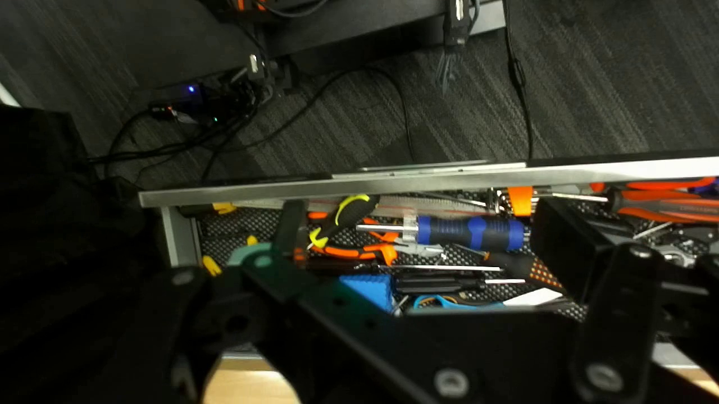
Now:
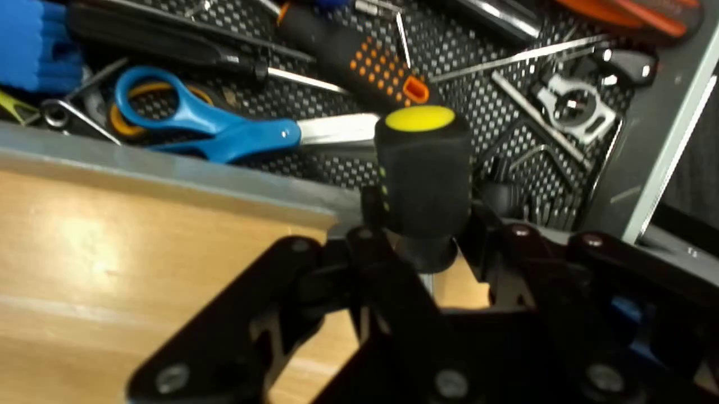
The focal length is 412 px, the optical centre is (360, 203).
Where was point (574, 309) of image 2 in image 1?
on the gripper
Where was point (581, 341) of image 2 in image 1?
on the gripper
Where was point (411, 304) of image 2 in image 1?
on the gripper
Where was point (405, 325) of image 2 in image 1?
on the gripper
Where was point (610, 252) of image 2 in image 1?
on the gripper
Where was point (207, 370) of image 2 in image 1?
on the gripper
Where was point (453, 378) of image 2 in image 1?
on the gripper
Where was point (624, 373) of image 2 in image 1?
on the gripper
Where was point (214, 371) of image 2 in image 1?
on the gripper
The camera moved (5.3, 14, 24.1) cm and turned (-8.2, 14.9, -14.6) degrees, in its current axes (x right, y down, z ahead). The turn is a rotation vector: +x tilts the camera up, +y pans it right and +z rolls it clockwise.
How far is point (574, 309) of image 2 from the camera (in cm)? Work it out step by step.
In image 1: it moves with the camera, so can't triangulate
Depth ≈ 8.4 cm
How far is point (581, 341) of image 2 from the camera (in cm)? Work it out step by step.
In image 1: it moves with the camera, so can't triangulate
Depth ≈ 7.6 cm
